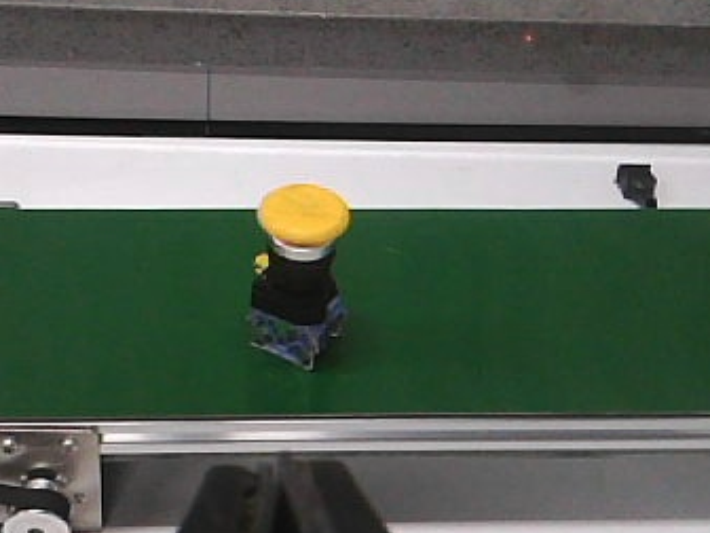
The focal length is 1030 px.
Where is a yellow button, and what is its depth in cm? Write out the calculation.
Location: (303, 214)
Opposite edges: (258, 215), (349, 215)
Apparent size = 349 − 258 = 91 px
Physical size ≈ 3.7 cm
Distance = focal length × physical size ÷ apparent size = 1030 × 3.7 ÷ 91 = 41.9 cm
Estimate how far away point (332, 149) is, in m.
0.721
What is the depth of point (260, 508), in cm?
10.6
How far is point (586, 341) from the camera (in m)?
0.480
